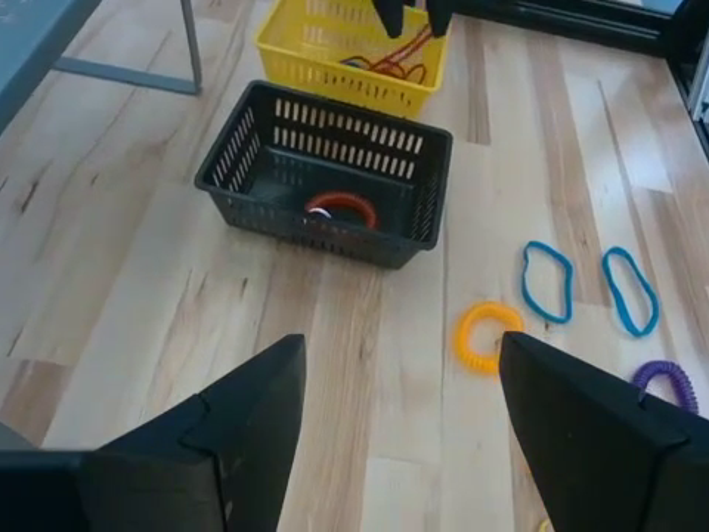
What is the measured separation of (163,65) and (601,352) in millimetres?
435

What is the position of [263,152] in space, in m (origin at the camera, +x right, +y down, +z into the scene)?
(-0.073, -0.091, 0.386)

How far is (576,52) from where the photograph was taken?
1.789 ft

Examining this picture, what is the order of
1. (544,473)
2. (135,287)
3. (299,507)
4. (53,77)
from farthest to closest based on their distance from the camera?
1. (53,77)
2. (135,287)
3. (299,507)
4. (544,473)

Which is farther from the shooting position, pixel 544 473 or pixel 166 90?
pixel 166 90

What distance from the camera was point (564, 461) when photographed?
0.259 ft

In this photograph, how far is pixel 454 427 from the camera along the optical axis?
291 mm

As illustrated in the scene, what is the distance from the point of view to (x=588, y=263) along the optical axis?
0.38 meters

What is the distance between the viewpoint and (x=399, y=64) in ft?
1.54

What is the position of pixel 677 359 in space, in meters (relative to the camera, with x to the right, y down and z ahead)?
(0.235, 0.068, 0.339)

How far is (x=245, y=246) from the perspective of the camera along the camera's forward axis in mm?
342

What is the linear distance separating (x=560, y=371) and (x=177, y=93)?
0.42m

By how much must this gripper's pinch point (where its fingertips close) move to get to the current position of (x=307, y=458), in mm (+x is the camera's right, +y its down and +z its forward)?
(-39, 89, 162)

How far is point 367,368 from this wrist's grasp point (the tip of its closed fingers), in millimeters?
201

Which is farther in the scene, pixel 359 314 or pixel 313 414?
pixel 359 314

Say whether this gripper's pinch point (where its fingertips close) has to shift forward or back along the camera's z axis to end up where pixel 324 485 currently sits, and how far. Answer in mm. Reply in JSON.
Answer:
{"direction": "forward", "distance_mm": 155}

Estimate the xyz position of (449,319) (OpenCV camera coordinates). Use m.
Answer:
(0.067, 0.038, 0.332)

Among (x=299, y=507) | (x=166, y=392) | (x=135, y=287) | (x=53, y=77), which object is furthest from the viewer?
(x=53, y=77)

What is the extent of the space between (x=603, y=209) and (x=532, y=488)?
0.831ft

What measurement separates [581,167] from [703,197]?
123 millimetres

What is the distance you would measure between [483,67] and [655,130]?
0.621 ft

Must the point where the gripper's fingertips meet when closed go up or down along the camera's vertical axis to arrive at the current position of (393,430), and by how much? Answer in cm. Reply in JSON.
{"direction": "down", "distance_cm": 7.9}

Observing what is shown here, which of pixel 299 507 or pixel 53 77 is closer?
pixel 299 507

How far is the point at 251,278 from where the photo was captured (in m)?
0.33

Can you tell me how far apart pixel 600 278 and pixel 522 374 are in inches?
12.56

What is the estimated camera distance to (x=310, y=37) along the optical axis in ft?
1.54

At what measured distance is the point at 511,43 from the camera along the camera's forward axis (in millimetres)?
536
